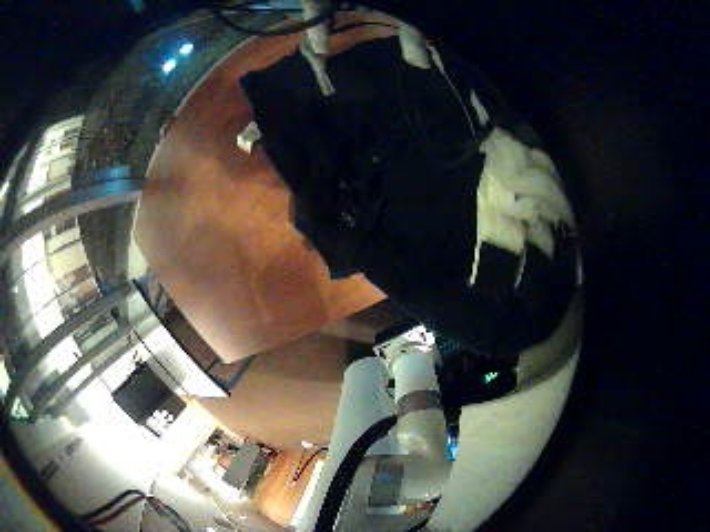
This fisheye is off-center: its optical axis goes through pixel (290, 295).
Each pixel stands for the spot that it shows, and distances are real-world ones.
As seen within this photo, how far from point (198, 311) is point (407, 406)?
0.570 m

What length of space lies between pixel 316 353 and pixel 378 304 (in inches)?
27.72

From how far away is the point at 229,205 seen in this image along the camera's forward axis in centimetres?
28.1

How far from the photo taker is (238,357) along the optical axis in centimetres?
50.5

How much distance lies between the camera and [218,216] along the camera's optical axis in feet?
0.986

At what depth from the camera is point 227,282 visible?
1.215 ft

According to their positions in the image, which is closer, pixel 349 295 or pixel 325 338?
pixel 349 295

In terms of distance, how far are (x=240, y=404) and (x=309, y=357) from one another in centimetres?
234.9

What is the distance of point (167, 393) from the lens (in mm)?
4062

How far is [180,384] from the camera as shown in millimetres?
1122

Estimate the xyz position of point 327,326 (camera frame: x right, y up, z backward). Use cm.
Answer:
(29.1, -24.5, -123.7)

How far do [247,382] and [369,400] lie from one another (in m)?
1.842

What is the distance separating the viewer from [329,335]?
50.00 inches

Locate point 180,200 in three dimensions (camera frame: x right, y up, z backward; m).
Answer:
(-0.254, 0.223, -0.313)

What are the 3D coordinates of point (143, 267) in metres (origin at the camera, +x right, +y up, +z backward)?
(-1.309, 0.251, -1.173)

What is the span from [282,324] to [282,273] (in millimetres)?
121

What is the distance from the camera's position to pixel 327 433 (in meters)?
2.270

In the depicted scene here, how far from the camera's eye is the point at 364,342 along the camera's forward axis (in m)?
1.179

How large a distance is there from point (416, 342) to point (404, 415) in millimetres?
167

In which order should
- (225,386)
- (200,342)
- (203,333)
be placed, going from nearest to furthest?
(203,333) < (225,386) < (200,342)

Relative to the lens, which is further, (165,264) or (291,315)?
(165,264)

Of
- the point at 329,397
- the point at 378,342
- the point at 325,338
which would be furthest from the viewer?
the point at 329,397

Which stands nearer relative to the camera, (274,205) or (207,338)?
(274,205)
